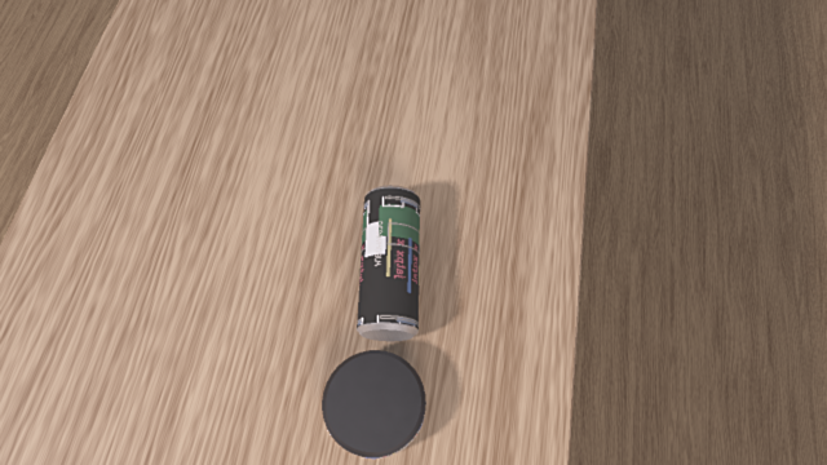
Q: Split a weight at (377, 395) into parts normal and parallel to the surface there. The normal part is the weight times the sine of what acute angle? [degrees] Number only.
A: 90
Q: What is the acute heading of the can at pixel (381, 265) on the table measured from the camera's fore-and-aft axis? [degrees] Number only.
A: 1
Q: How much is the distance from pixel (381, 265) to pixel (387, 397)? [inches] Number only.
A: 4.3
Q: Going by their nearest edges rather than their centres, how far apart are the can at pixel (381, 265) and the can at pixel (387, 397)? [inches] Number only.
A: 0.5
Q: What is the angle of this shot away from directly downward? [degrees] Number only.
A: 23
